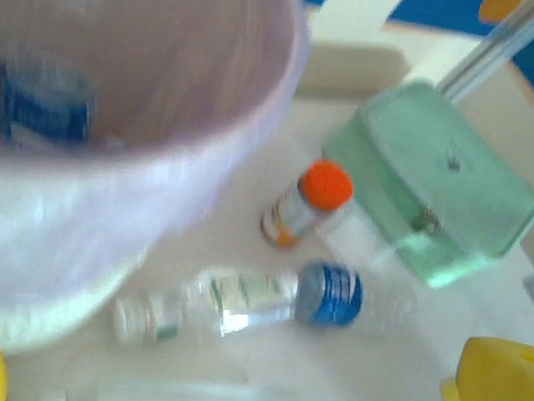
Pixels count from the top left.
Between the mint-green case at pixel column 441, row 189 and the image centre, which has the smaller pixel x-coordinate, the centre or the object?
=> The centre.
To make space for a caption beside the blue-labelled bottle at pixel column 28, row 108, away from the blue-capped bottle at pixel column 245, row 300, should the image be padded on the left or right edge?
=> Left.
